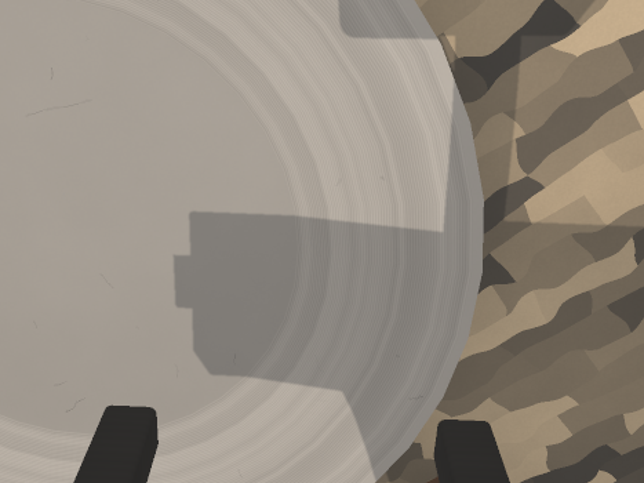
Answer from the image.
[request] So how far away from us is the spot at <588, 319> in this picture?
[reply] The estimated depth of the spot at <588, 319> from the camera is 25 centimeters.
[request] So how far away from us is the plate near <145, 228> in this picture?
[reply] The estimated depth of the plate near <145, 228> from the camera is 23 centimeters.
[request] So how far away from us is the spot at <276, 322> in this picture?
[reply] The estimated depth of the spot at <276, 322> from the camera is 24 centimeters.
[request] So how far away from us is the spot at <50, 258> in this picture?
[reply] The estimated depth of the spot at <50, 258> from the camera is 24 centimeters.
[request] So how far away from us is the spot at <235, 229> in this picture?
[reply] The estimated depth of the spot at <235, 229> from the camera is 23 centimeters.
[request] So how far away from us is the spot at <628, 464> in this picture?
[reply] The estimated depth of the spot at <628, 464> from the camera is 27 centimeters.
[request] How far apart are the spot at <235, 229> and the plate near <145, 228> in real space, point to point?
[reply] The Euclidean distance from the spot at <235, 229> to the plate near <145, 228> measures 3 centimeters.
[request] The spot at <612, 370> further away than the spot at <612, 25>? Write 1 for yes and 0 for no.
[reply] 1
